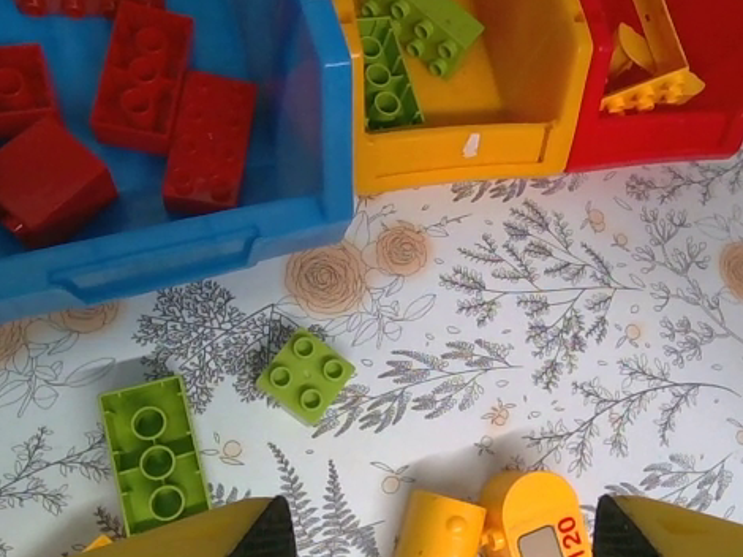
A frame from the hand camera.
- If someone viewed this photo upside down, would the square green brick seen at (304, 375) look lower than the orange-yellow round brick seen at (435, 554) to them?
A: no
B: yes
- B
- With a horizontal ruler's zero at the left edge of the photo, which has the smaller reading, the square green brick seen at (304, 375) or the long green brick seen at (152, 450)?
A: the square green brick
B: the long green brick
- B
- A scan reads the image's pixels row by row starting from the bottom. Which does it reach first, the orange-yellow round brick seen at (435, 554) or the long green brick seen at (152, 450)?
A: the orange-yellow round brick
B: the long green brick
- A
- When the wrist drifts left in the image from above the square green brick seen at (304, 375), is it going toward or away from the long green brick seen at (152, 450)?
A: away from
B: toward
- B
